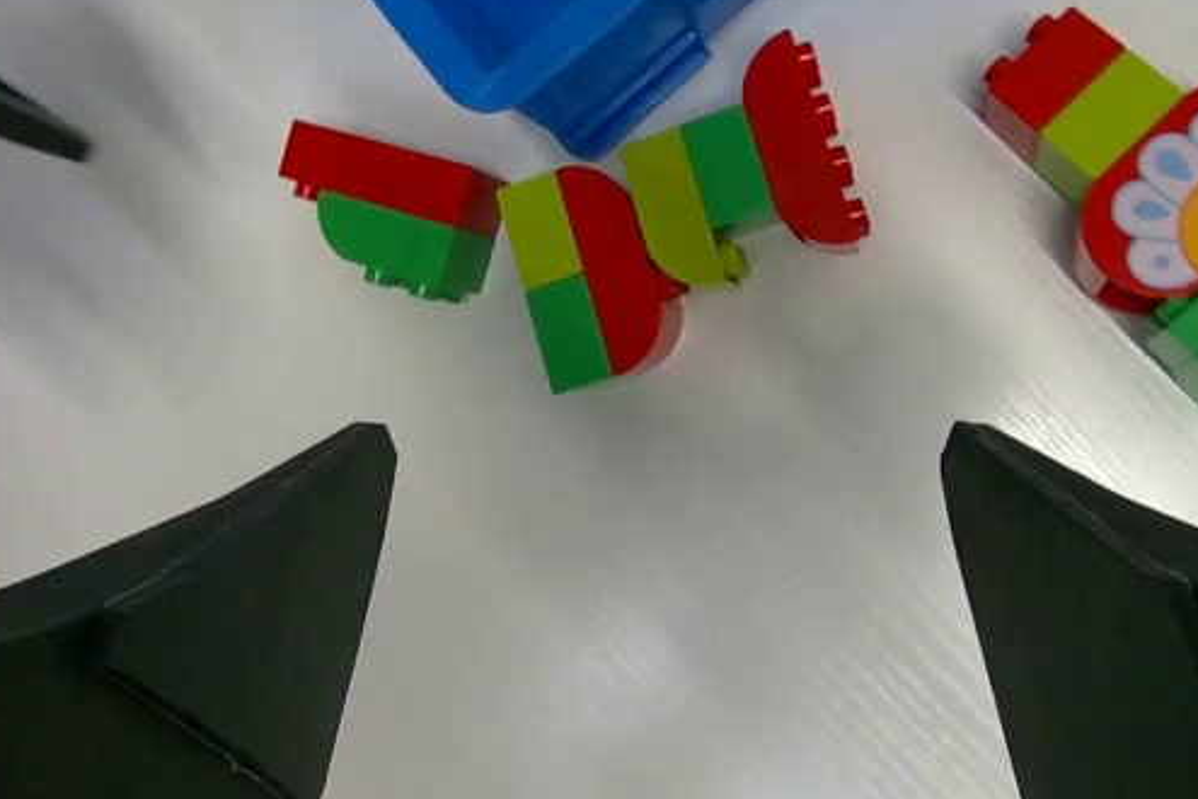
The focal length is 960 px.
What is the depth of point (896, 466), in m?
0.285
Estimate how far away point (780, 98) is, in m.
0.267
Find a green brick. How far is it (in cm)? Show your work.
Location: (722, 146)
Edges: (711, 114), (746, 227)
Size in pixels = √((746 - 711)² + (227 - 114)²) = 118 px
Actual size ≈ 3.4 cm
Distance from the camera = focal length · actual size / size in pixels = 960 · 3.4 / 118 = 27.7 cm
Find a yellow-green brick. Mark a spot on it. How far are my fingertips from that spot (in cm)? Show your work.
Where the fingertips would meet: pixel (665, 448), depth ≈ 14.9 cm
Yellow-green brick: pixel (1131, 93), depth ≈ 24.6 cm
Ahead = object depth - fingertip depth = 24.6 - 14.9 = 9.7 cm
Right of the fingertips ≈ 11.9 cm
Down from the fingertips ≈ -7.8 cm
Distance = √(ahead² + right² + down²) = √(9.7² + 11.9² + (-7.8)²) = 17.2 cm
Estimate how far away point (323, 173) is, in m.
0.294
